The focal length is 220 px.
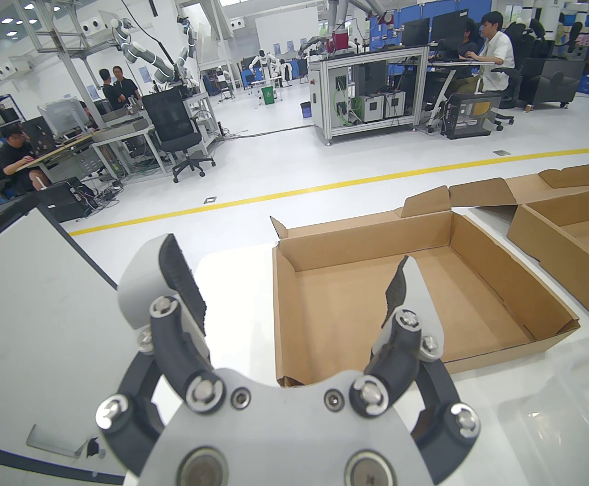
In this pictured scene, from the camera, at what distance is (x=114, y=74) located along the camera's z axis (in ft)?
12.34

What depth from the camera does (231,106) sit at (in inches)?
221.56

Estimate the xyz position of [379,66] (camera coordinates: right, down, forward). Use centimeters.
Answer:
(124.9, -240.0, 282.3)

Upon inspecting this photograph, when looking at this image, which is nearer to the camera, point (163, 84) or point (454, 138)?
point (454, 138)

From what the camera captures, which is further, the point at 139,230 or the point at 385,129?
the point at 385,129

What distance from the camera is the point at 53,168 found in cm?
259.4

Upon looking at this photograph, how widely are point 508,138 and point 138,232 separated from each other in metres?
4.11

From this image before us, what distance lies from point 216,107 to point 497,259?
6.77 metres

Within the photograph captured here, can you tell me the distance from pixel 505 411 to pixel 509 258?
18.4 centimetres

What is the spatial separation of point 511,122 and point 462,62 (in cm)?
114.0

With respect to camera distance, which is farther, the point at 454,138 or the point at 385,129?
the point at 385,129

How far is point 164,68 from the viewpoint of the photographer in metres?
2.97

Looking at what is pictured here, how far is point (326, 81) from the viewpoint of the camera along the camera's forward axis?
2497 millimetres

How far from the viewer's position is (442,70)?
98.31 inches

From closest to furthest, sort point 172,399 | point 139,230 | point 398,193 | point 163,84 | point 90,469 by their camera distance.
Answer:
1. point 172,399
2. point 90,469
3. point 398,193
4. point 139,230
5. point 163,84

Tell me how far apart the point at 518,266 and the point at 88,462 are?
789 mm

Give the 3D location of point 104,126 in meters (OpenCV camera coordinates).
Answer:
(-3.048, -1.992, 3.486)

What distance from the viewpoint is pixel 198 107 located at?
3.40 metres

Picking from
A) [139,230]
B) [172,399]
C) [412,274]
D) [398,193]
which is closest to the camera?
[412,274]

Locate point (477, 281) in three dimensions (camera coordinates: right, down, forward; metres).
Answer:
(0.296, 0.055, 0.326)

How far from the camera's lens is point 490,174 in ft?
6.01

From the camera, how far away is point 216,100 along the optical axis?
584.5 centimetres

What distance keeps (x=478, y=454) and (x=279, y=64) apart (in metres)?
7.13
